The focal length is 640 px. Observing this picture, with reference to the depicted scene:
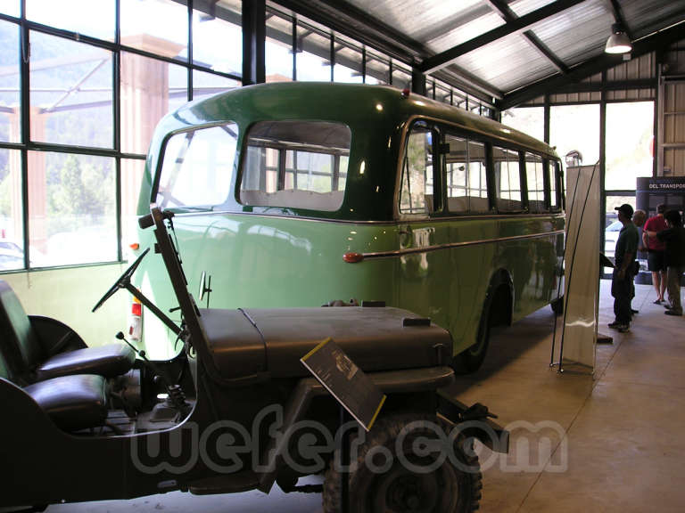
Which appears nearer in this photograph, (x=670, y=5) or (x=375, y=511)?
(x=375, y=511)

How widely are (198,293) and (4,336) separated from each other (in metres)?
1.66

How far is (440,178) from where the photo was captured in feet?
17.4

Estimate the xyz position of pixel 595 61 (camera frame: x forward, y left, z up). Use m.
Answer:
(17.50, -6.86, 5.31)

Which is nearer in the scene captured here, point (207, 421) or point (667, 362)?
point (207, 421)

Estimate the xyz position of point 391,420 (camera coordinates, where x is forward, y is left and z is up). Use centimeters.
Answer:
(296, -22, -76)

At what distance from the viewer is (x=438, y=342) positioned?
3.18 metres

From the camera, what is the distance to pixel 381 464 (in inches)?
113

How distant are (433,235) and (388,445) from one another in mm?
2520

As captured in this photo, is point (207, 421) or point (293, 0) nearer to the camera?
point (207, 421)

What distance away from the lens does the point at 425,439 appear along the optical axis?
116 inches

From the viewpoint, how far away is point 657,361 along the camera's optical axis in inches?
285

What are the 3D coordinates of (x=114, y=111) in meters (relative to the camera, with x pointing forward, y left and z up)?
(8.04, 2.84, 1.81)

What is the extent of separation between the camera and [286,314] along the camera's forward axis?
11.1ft

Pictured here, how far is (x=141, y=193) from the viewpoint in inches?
232

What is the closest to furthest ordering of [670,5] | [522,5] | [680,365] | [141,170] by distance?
[680,365] < [141,170] < [522,5] < [670,5]

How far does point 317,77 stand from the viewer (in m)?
11.4

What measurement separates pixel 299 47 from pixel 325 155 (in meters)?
6.43

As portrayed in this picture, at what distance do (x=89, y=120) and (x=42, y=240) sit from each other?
5.16 feet

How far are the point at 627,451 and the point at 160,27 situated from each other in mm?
7372

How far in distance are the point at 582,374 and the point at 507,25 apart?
8642 millimetres

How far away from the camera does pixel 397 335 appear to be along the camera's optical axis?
10.1ft

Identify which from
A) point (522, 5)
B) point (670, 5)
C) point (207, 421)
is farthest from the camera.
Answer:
point (670, 5)
